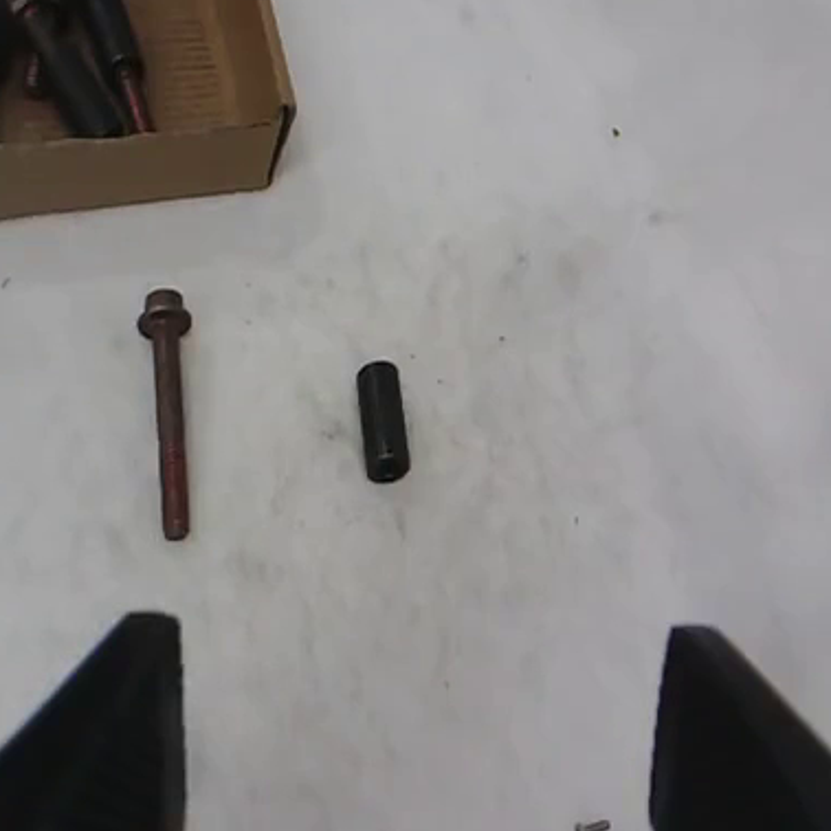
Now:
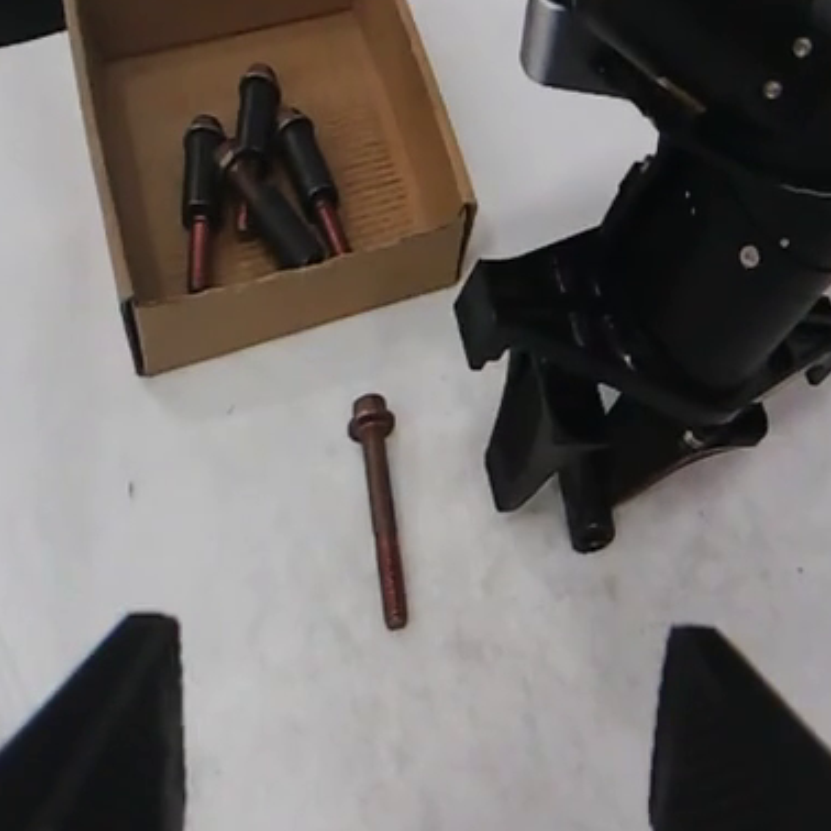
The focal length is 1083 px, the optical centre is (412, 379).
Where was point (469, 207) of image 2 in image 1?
[287, 109]
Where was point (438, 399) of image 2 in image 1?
[240, 305]
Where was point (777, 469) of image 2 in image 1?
[564, 421]
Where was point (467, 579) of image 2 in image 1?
[255, 495]
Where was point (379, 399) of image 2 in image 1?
[175, 295]
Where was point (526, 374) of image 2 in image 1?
moved
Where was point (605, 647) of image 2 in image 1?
[390, 574]
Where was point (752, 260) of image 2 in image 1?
moved
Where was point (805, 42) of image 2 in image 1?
moved
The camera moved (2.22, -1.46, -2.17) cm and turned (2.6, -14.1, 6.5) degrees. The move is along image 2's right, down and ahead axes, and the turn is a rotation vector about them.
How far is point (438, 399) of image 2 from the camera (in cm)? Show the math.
In image 1: (240, 305)
Lens distortion: small
Without the rotation = (240, 305) rotated by (-2.6, 14.1, -6.5) degrees = (503, 359)
Shift in x = 503 − 438 = 65 px
Pixels from centre = 503 − 412 = 91 px
Depth = (focal length × move right − pixels from centre × move ahead) / shift = (1083 × 2.22 − 91 × (-2.17)) / 65 = (2404.26 − (-197.47)) / 65 = 2601.73 / 65 = 40.0 cm
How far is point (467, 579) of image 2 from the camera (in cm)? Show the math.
In image 1: (255, 495)
Lens distortion: small
Without the rotation = (255, 495) rotated by (-2.6, 14.1, -6.5) degrees = (539, 547)
Shift in x = 539 − 467 = 72 px
Pixels from centre = 539 − 412 = 127 px
Depth = (focal length × move right − pixels from centre × move ahead) / shift = (1083 × 2.22 − 127 × (-2.17)) / 72 = (2404.26 − (-275.59)) / 72 = 2679.85 / 72 = 37.2 cm
